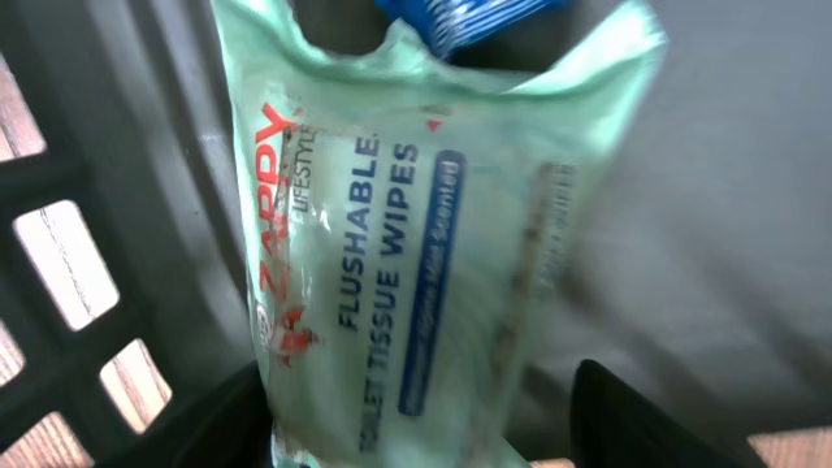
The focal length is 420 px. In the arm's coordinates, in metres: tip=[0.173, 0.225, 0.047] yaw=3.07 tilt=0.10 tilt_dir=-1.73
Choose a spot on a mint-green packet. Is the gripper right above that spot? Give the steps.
Mint-green packet: pixel (423, 164)
Spot straight below the gripper: (413, 384)
Gap right in the picture ≈ 0.001 m
Gap up in the picture ≈ 0.052 m
Picture right, in the arm's axes = (cos(yaw), sin(yaw)) = (cos(3.07), sin(3.07)) = (-0.997, 0.072)
Picture up, in the arm's axes = (-sin(yaw), cos(yaw)) = (-0.072, -0.997)
Move = gap right * picture right + gap up * picture up = 0.001 * (-0.997, 0.072) + 0.052 * (-0.072, -0.997) = (-0.005, -0.052) m
New position = tip + move = (0.173, 0.225) + (-0.005, -0.052) = (0.168, 0.173) m
Distance to move = sqrt((-0.005)^2 + (-0.052)^2) = 0.052 m
Lined up (within 0.02 m)? 0.052 >= 0.02, so no
